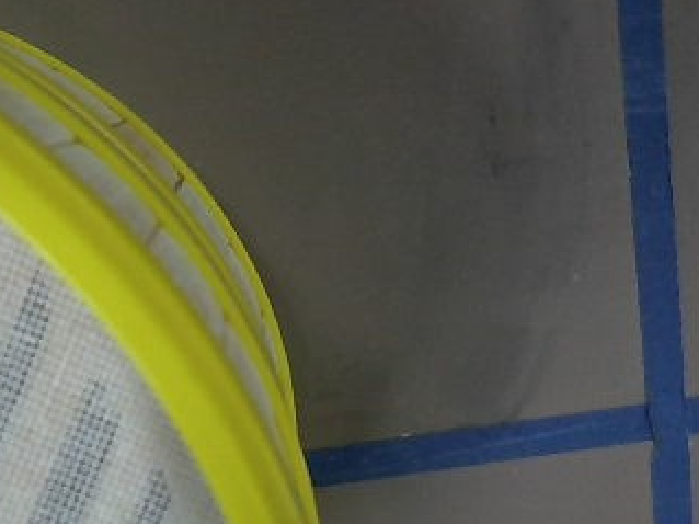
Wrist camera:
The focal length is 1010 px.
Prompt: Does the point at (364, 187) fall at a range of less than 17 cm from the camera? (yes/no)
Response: No

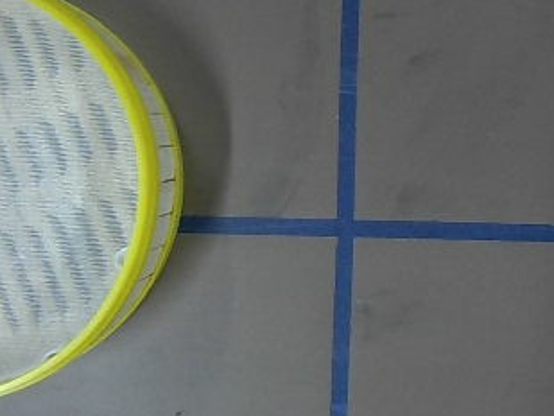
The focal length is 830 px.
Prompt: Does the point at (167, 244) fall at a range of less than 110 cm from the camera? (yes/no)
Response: Yes

